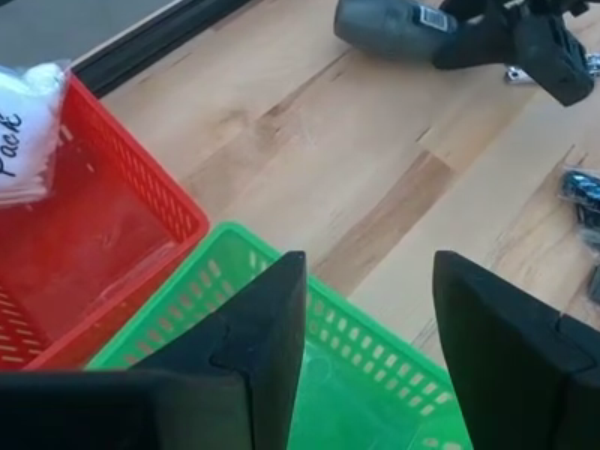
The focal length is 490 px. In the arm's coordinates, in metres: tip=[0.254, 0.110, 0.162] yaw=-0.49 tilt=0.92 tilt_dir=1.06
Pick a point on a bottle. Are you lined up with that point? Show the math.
Bottle: pixel (392, 21)
Where the gripper would land, going straight down: (345, 399)
Gap right in the image ≈ 0.035 m
Gap up in the image ≈ 0.247 m
Image right, in the arm's axes = (cos(yaw), sin(yaw)) = (cos(-0.49), sin(-0.49)) = (0.882, -0.471)
Image up, in the arm's axes = (-sin(yaw), cos(yaw)) = (0.471, 0.882)
Move = gap right × image right + gap up × image up = 0.035 × (0.882, -0.471) + 0.247 × (0.471, 0.882) = (0.147, 0.201) m
Target = tip + move = (0.254, 0.110) + (0.147, 0.201) = (0.401, 0.311) m
Length of the move = √(0.147² + 0.201²) = 0.249 m
Lined up (within 0.02 m)? 0.249 ≥ 0.02, so no
